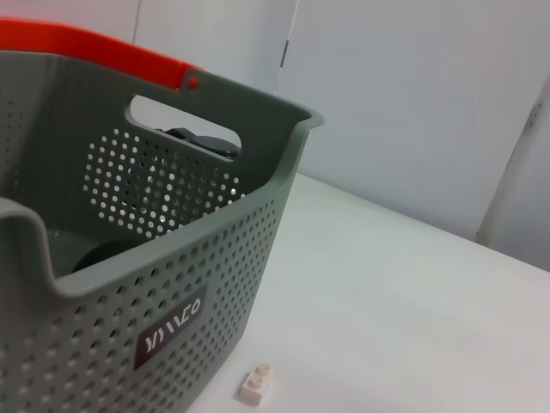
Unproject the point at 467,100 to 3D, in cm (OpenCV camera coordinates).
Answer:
(29.6, -16.4, 78.9)

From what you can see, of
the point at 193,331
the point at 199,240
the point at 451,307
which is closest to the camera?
the point at 199,240

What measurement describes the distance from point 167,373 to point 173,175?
0.21 m

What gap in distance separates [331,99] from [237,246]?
1.976ft

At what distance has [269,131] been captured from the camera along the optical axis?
40.2cm

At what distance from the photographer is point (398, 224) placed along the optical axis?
0.79 m

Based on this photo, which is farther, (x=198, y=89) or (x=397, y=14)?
(x=397, y=14)

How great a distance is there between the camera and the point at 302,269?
1.875 ft

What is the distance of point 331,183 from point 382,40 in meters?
0.24

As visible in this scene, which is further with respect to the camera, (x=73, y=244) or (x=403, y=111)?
(x=403, y=111)

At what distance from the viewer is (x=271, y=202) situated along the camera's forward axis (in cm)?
33.6

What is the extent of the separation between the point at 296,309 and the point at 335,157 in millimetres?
434

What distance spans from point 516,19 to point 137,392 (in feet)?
2.40

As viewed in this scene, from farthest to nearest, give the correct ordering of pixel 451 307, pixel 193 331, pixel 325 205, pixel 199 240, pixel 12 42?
pixel 325 205 > pixel 451 307 > pixel 12 42 > pixel 193 331 > pixel 199 240

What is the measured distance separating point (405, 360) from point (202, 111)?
0.911 feet

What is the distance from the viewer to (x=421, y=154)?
832 millimetres

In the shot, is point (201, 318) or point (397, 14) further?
point (397, 14)

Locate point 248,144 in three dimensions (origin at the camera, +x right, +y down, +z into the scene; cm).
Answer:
(-1.6, -5.1, 41.3)

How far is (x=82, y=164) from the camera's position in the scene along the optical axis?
472 millimetres

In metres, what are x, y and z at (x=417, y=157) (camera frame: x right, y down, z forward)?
(0.235, -0.084, 0.836)

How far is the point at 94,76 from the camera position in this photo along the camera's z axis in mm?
446

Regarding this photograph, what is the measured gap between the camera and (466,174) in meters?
0.82

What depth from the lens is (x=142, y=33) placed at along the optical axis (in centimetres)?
54.5
